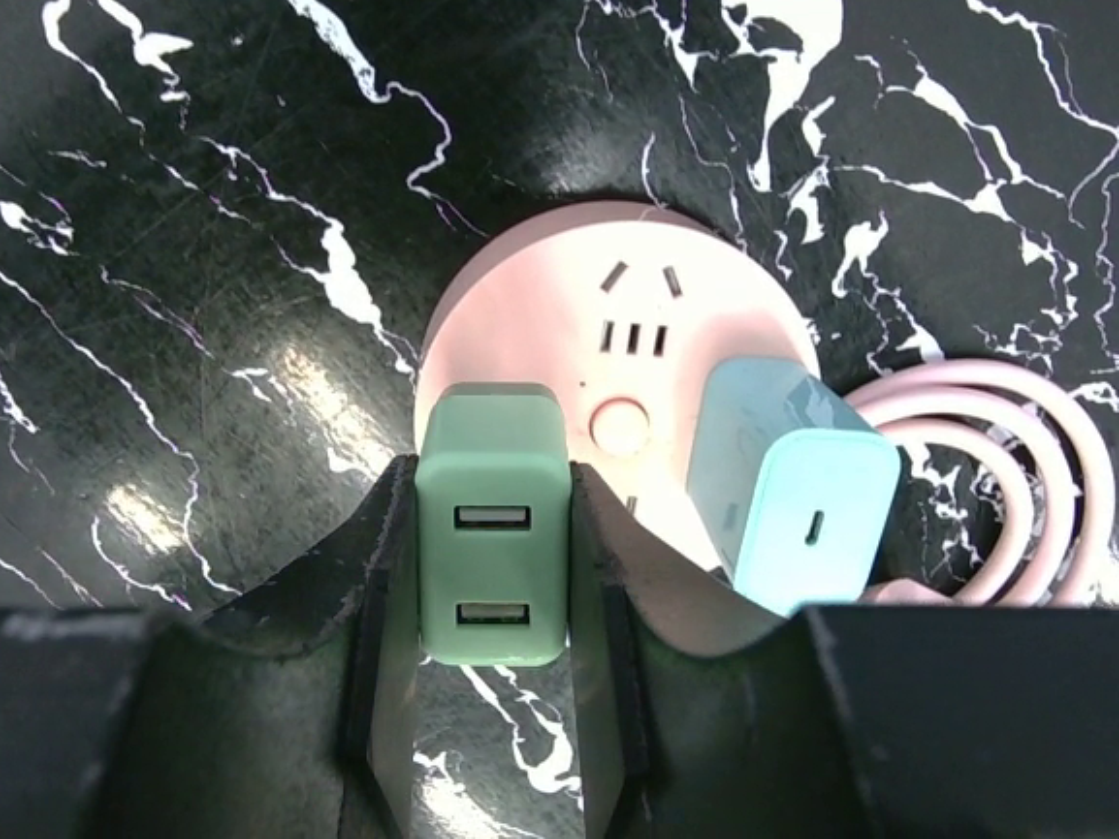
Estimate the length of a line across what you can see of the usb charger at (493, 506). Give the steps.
True size ~ 5.4 cm
Edge pixels: (493, 384), (493, 665)
Size in pixels = 665 - 384 = 281 px
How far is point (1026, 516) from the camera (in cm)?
22.5
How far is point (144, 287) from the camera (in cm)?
19.8
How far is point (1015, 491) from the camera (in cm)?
22.3
